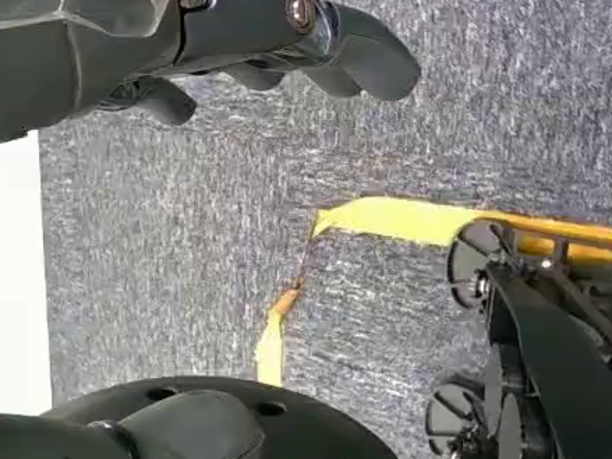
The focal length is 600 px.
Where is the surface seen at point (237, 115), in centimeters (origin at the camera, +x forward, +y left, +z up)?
(72.0, 8.3, 13.8)

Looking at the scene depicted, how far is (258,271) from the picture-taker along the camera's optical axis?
745 mm

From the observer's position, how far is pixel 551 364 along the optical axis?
1.036 feet

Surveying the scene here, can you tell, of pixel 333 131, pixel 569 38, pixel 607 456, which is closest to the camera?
pixel 607 456

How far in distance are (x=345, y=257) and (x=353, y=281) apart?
0.028m

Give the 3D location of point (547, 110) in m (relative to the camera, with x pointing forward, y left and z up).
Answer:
(0.524, -0.206, 0.102)

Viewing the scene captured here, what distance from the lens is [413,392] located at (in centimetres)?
64.7

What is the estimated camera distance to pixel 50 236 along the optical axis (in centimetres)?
100.2

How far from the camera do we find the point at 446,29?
56.1cm

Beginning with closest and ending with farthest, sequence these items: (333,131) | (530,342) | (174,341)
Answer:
(530,342) < (333,131) < (174,341)

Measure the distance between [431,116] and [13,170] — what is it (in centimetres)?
72.0

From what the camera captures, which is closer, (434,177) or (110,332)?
(434,177)

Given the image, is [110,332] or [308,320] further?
[110,332]

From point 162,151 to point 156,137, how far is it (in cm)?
2.1

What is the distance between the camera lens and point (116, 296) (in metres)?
0.919

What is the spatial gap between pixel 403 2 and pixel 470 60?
89mm

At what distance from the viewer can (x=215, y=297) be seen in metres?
0.797

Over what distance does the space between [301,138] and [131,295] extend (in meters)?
0.398

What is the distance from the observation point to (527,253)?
54.4 cm

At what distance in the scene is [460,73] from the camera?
56.0cm

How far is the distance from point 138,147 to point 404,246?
0.418 metres

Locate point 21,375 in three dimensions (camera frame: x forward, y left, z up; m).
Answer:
(1.044, 0.514, -0.264)

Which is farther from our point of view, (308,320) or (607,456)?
(308,320)
